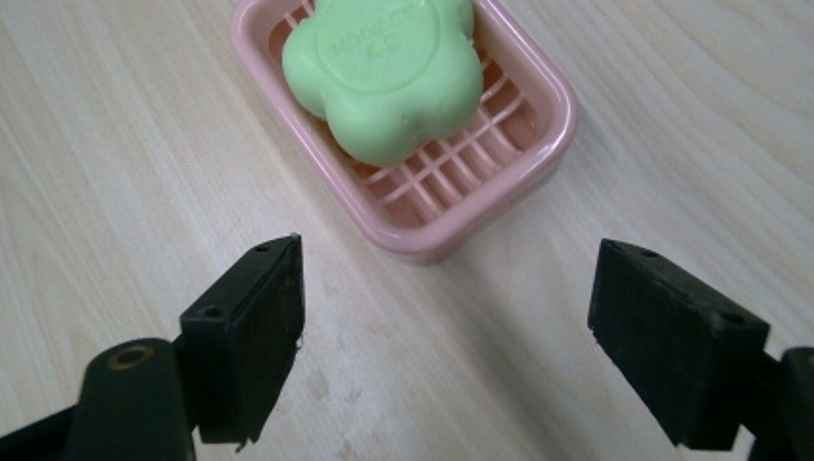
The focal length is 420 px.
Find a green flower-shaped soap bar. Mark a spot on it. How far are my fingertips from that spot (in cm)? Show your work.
Where the fingertips would meet: at (439, 254), depth ≈ 11.2 cm
Green flower-shaped soap bar: at (383, 64), depth ≈ 12.7 cm
Forward = object depth − fingertip depth = 12.7 − 11.2 = 1.5 cm
Right of the fingertips ≈ -1.6 cm
Down from the fingertips ≈ -5.7 cm
Straight-line distance = √(forward² + right² + down²) = √(1.5² + (-1.6)² + (-5.7)²) = 6.1 cm
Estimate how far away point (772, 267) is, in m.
0.152
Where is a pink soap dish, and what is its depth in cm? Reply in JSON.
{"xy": [419, 202], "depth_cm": 15.9}
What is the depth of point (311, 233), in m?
0.176
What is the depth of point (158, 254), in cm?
18.4
